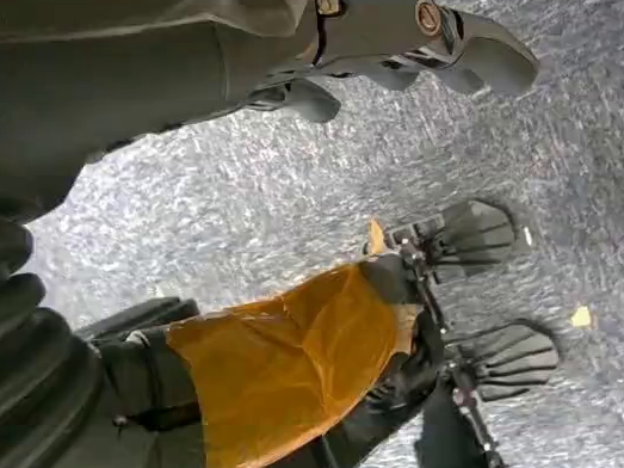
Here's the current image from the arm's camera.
Input: Depth of pixel (368, 190) from the viewer?
Output: Approximately 837mm
Input: What's the straight distance from pixel (603, 226) over to pixel (592, 146)?
Output: Approximately 110mm
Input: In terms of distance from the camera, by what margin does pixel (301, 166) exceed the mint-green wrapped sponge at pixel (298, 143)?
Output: No mint-green wrapped sponge in view
